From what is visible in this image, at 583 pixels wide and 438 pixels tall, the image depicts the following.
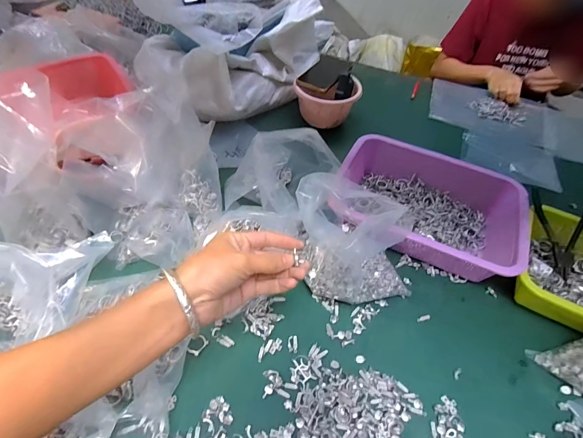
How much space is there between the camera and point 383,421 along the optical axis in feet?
1.31

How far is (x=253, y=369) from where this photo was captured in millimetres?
432

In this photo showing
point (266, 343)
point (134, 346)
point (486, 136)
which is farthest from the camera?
point (486, 136)

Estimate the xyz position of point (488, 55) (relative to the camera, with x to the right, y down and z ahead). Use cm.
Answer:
(60.9, -50.7, 104.6)

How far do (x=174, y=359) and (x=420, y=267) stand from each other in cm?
39.1

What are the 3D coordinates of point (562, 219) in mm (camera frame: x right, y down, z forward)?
(491, 1, 612)

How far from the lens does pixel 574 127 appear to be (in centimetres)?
89.3

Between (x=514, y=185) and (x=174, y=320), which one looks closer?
(x=174, y=320)

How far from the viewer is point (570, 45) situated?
97.1 cm

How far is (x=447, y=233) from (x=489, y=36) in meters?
0.78

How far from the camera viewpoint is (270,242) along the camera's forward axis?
32.9 cm

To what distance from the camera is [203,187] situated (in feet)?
2.02

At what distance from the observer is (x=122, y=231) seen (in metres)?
0.55

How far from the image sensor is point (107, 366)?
239mm

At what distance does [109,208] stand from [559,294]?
2.377 ft

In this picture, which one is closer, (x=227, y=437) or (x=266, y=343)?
(x=227, y=437)

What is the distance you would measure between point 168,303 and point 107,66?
2.169 ft

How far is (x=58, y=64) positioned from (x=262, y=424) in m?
0.77

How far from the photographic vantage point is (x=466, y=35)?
102.8 centimetres

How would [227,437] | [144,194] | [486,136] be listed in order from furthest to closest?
[486,136]
[144,194]
[227,437]

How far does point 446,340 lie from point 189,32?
72.6 centimetres

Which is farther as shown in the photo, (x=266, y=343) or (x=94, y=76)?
(x=94, y=76)

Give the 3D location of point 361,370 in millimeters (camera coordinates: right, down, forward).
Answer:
(91, 196, 437)
